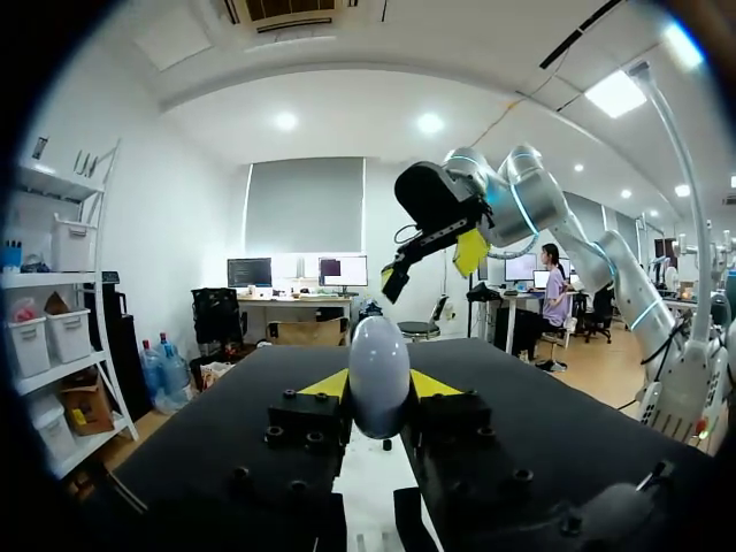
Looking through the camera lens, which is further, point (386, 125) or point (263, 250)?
point (263, 250)

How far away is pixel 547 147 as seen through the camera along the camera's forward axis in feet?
6.66

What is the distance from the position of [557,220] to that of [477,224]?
262 mm

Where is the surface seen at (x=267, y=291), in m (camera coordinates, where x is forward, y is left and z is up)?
(2.436, 1.215, -0.117)

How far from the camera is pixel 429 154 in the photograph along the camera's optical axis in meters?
2.76

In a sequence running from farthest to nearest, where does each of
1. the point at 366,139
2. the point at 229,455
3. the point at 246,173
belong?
the point at 246,173 → the point at 366,139 → the point at 229,455

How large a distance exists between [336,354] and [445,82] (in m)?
2.03

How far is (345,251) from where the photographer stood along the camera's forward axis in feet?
9.38

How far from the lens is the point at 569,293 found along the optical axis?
7.074ft

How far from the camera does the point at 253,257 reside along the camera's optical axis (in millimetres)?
2753

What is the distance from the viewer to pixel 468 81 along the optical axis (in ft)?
4.29

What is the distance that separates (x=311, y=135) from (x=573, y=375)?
11.897 feet

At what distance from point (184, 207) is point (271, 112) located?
131.0 cm

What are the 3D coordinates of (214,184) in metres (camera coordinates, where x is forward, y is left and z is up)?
(2.321, 2.043, 1.192)

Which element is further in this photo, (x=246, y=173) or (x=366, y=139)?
(x=246, y=173)

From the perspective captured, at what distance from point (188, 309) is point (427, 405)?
107.87 inches

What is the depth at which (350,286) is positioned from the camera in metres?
2.79

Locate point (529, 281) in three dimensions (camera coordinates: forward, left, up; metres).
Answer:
(2.566, -1.843, -0.006)

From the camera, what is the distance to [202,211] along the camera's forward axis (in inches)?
84.99

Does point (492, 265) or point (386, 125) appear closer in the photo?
point (386, 125)

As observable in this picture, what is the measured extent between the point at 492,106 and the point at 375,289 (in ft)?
7.79

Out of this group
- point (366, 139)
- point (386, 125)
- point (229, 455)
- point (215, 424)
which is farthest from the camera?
point (366, 139)

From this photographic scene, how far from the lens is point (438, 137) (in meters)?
2.33
